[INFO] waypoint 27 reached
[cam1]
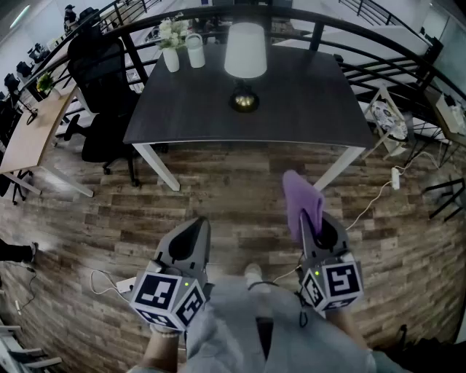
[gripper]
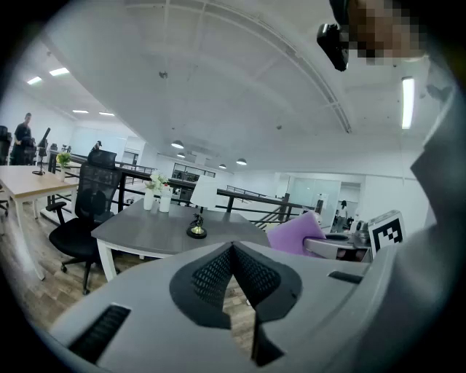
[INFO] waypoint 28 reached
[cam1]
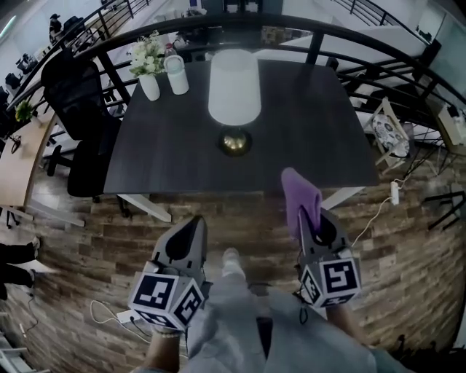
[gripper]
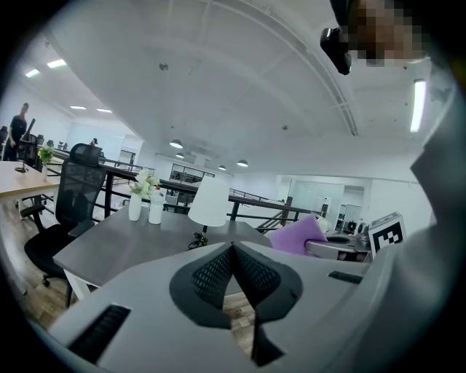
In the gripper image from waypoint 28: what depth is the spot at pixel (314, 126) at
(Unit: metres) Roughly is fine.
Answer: About 2.7m.
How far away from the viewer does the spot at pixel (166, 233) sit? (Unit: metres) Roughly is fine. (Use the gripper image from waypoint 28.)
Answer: About 0.6m.
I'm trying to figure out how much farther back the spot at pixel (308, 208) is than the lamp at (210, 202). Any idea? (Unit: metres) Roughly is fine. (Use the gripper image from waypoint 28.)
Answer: About 4.3m.
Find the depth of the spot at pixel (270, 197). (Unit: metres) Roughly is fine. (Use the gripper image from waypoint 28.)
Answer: About 5.1m.
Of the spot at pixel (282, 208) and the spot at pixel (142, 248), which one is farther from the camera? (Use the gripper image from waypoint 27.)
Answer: The spot at pixel (282, 208).
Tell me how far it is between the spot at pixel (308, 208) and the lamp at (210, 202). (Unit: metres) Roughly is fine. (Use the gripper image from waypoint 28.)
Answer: About 5.7m.
